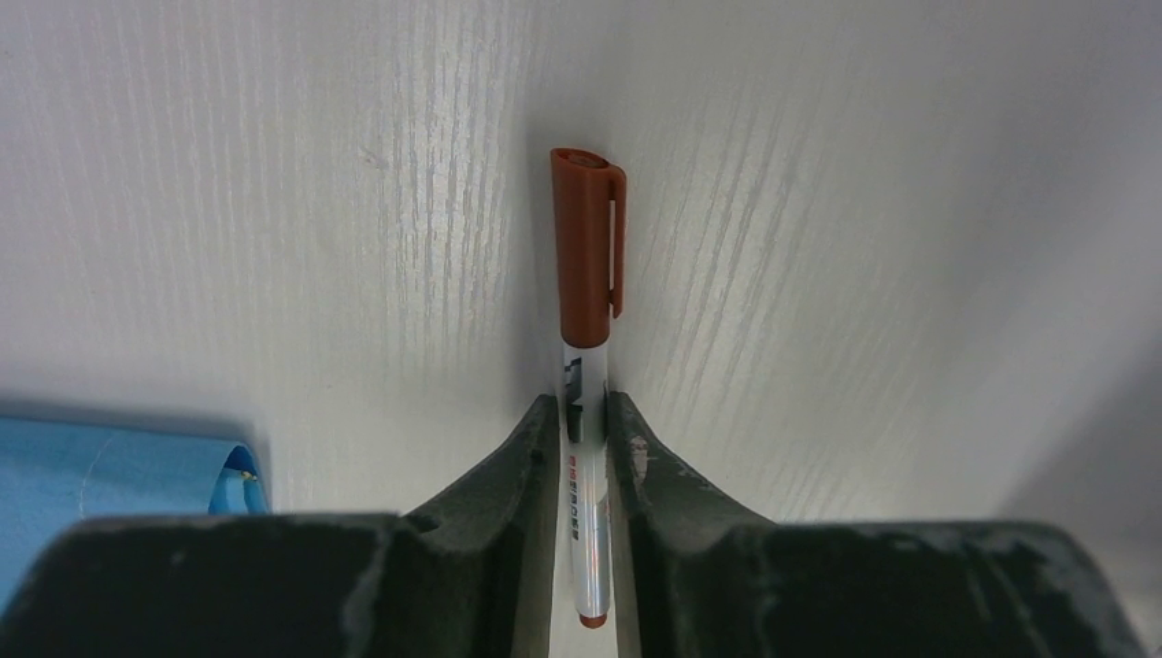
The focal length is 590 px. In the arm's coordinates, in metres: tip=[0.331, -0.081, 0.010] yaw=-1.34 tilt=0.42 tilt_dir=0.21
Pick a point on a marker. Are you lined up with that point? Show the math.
Marker: pixel (589, 274)
Spot straight below the gripper: (582, 402)
Gap right in the image: about 0.003 m
Gap up in the image: about 0.037 m
Image right, in the arm's axes = (cos(yaw), sin(yaw)) = (cos(-1.34), sin(-1.34)) = (0.229, -0.973)
Image up, in the arm's axes = (-sin(yaw), cos(yaw)) = (0.973, 0.229)
Move = gap right * image right + gap up * image up = 0.003 * (0.229, -0.973) + 0.037 * (0.973, 0.229) = (0.037, 0.006) m
Goal = tip + move = (0.331, -0.081) + (0.037, 0.006) = (0.368, -0.075) m
Length of the move = sqrt(0.037^2 + 0.006^2) = 0.037 m
Lined up (within 0.02 m)? 0.037 >= 0.02, so no
